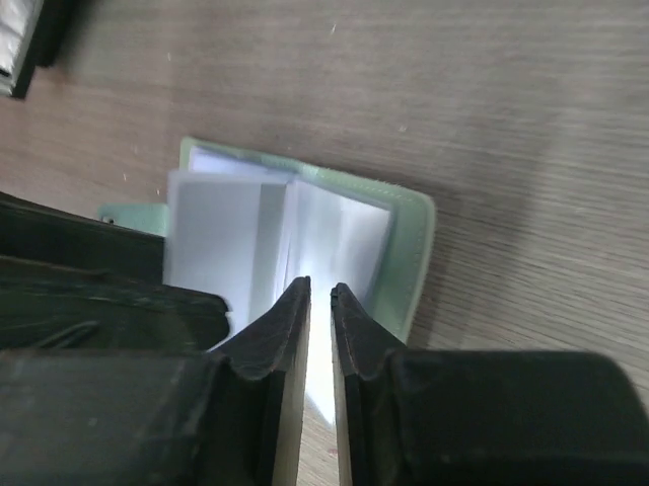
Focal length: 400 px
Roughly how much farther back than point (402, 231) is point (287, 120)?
2.7 cm
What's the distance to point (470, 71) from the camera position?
14.0 cm
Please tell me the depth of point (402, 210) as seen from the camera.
15.5 cm
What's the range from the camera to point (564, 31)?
12.4 cm
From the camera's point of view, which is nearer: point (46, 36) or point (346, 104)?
point (346, 104)
